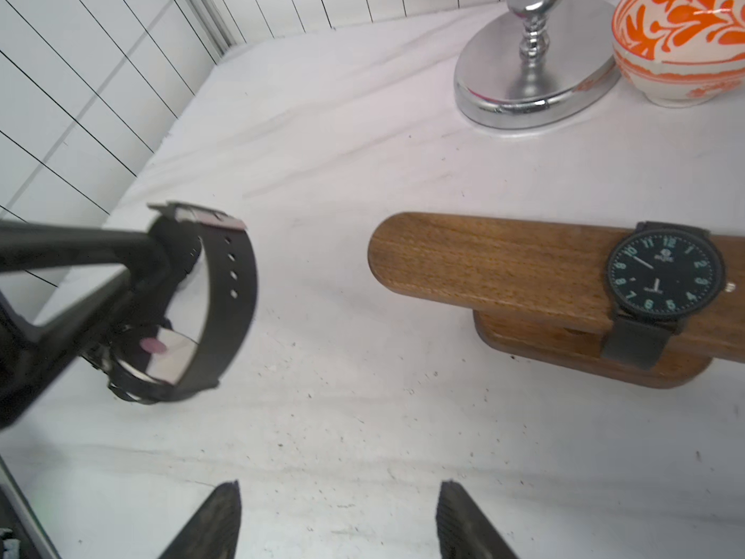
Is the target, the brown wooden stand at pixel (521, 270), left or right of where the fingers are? right
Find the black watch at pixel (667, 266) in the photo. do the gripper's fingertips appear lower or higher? lower
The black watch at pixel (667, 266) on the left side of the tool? no
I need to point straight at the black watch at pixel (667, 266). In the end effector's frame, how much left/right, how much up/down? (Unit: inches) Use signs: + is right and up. 5.7, 1.2
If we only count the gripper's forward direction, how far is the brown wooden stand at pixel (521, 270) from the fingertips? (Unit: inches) 4.6
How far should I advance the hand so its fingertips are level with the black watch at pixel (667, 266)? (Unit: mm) 86
